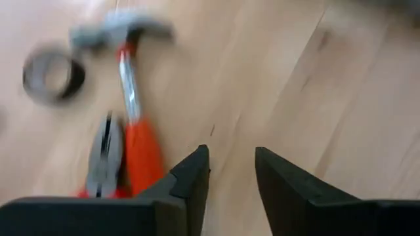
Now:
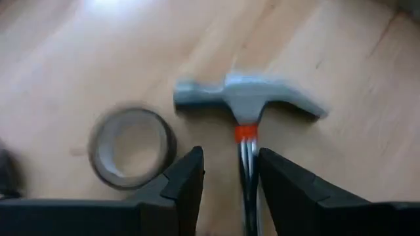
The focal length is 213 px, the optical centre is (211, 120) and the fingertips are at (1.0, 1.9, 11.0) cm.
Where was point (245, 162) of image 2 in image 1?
[122, 77]
